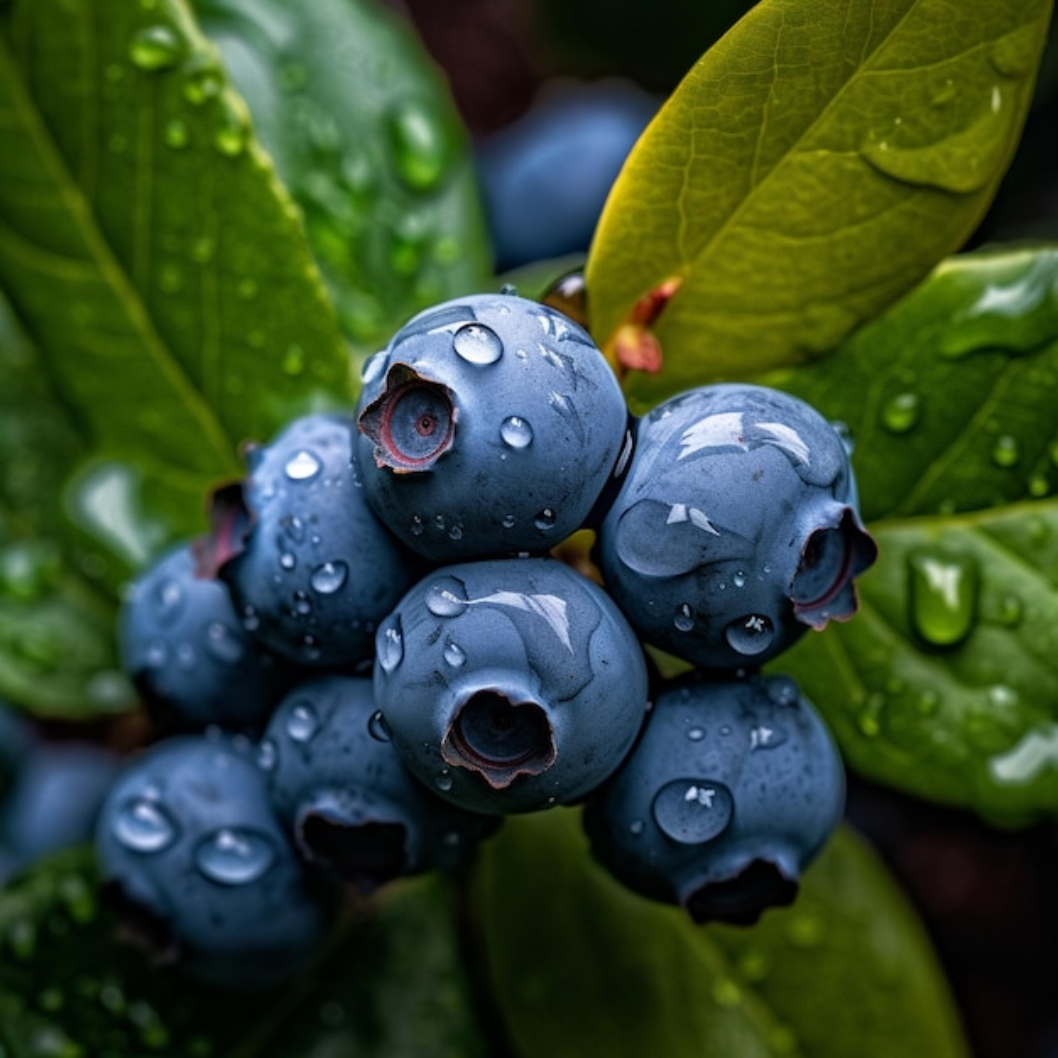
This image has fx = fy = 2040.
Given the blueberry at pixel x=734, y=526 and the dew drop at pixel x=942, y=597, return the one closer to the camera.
blueberry
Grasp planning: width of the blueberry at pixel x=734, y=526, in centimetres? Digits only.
1.4
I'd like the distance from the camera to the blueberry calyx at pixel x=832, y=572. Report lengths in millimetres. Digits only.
104
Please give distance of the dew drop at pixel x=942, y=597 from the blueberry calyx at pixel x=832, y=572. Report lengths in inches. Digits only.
0.9
